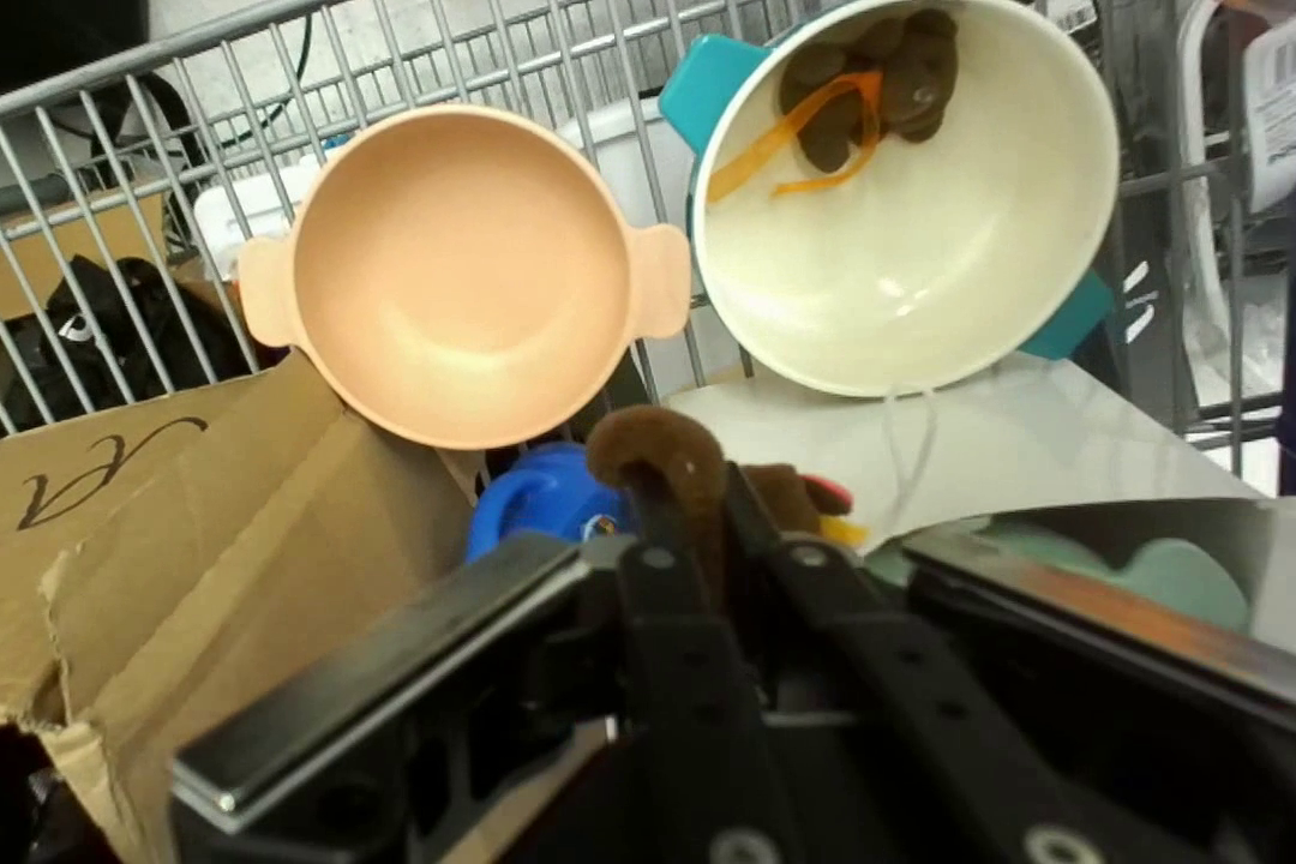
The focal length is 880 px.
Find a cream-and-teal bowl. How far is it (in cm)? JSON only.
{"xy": [911, 264], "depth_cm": 31.8}
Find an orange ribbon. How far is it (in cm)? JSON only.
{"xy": [773, 147], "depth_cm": 29.7}
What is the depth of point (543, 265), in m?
0.33
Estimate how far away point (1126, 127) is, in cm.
31.5
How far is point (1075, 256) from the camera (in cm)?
27.1
